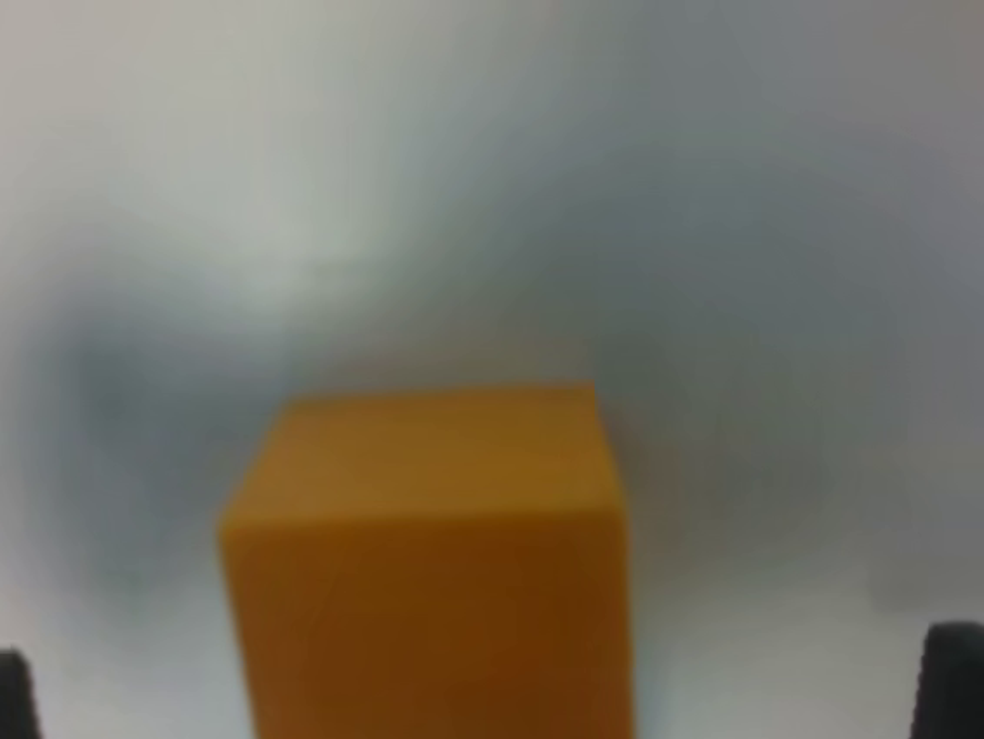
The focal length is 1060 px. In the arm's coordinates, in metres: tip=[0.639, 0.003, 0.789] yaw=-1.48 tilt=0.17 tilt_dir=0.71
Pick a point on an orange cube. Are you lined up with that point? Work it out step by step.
Orange cube: at (437, 593)
Going straight down, the gripper lands at: (454, 672)
Gap right in the picture: about -0.002 m
Gap up in the picture: about 0.009 m
Picture right, in the arm's axes = (cos(yaw), sin(yaw)) = (cos(-1.48), sin(-1.48)) = (0.091, -0.996)
Picture up, in the arm's axes = (-sin(yaw), cos(yaw)) = (0.996, 0.091)
Move = gap right * picture right + gap up * picture up = -0.002 * (0.091, -0.996) + 0.009 * (0.996, 0.091) = (0.009, 0.003) m
New position = tip + move = (0.639, 0.003) + (0.009, 0.003) = (0.648, 0.006) m
Length of the move = sqrt(0.009^2 + 0.003^2) = 0.009 m
Lined up (within 0.02 m)? 0.009 < 0.02, so yes
